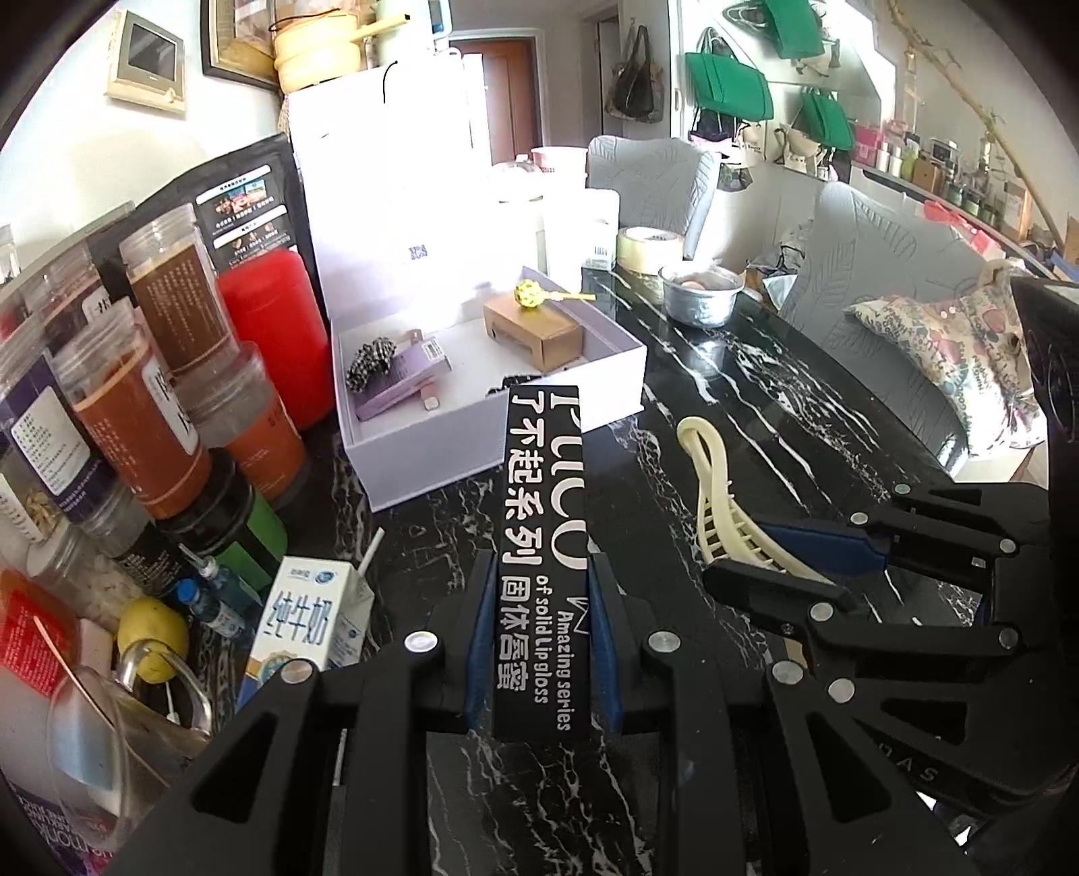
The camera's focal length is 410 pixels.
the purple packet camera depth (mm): 327
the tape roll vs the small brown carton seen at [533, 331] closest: small brown carton
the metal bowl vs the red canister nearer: red canister
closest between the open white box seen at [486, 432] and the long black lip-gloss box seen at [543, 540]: long black lip-gloss box
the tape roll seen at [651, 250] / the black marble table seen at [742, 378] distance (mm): 270
